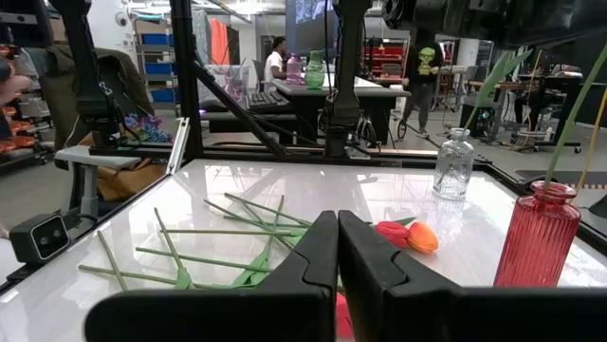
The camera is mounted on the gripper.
If the camera pans steadily, which direction, left or right, makes the red vase drop out of view soonest?
Left

If this photo were rotated 90 degrees counterclockwise, would the red vase end up nearer the bottom or top?
Top

